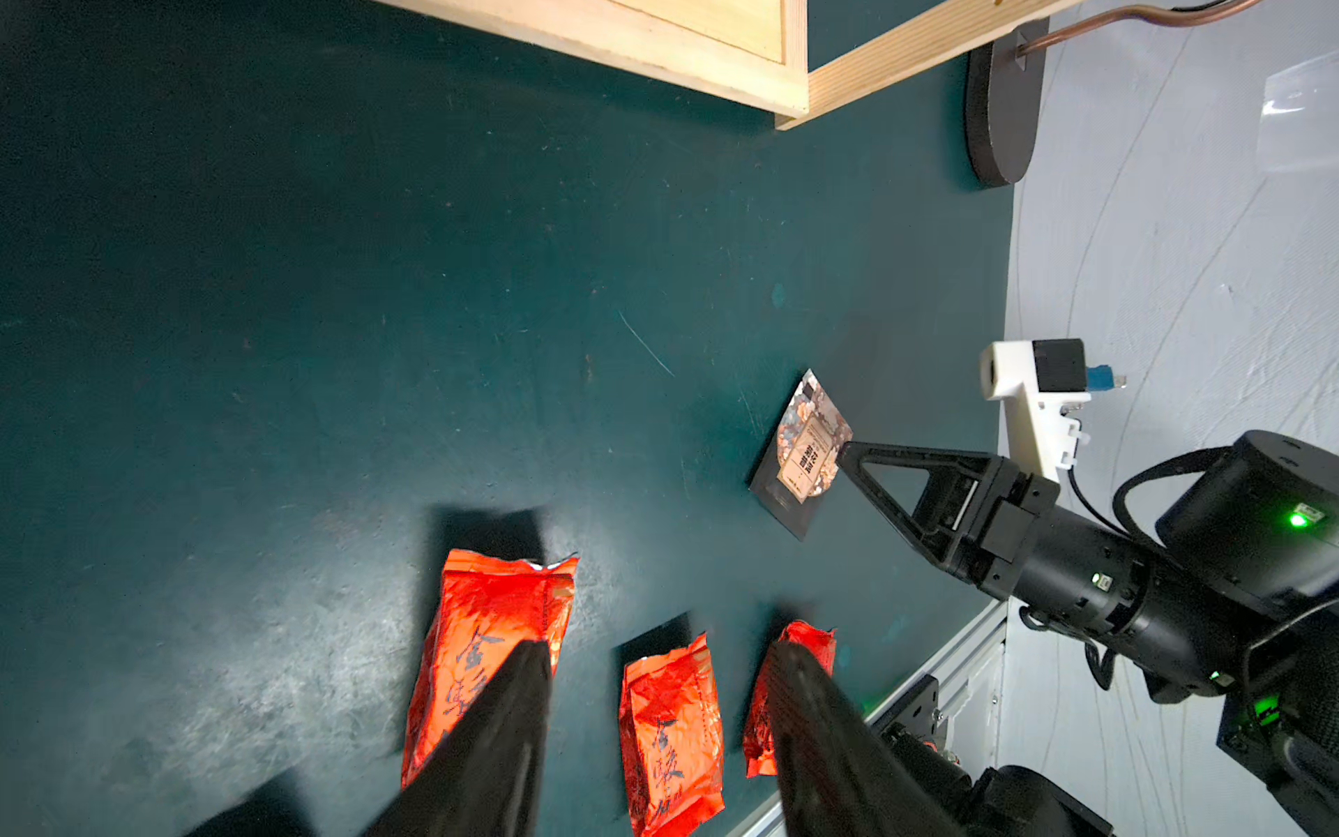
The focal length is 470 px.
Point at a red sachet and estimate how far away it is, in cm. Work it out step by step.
Position in the image: (667, 707)
Opposite edges: (622, 743), (721, 732)
Size in pixels = √((721 - 622)² + (743 - 732)²) = 100 px
True size ≈ 5.6 cm
Distance = focal length · true size / size in pixels = 470 · 5.6 / 100 = 26.3 cm
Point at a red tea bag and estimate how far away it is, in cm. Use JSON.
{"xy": [760, 759], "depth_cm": 29.7}
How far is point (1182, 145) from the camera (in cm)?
42.8
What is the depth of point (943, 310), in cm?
42.1
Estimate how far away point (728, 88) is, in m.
0.226
